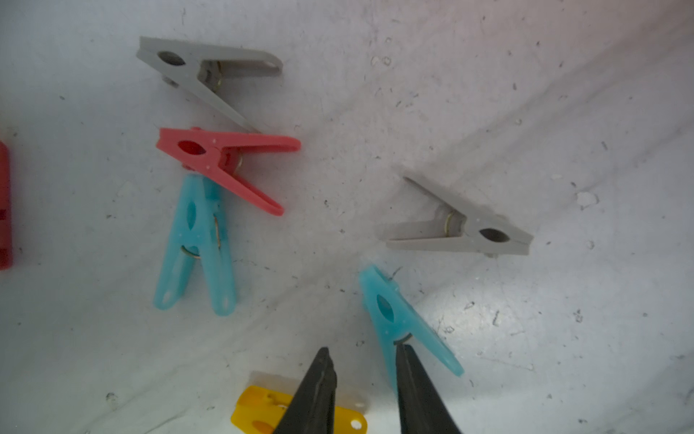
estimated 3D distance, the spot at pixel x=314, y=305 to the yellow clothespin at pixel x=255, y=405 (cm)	4
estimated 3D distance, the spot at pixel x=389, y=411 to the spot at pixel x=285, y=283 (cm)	6
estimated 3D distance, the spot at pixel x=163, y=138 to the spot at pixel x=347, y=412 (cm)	13
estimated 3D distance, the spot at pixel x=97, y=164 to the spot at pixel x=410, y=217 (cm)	14
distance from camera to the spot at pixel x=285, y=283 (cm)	11
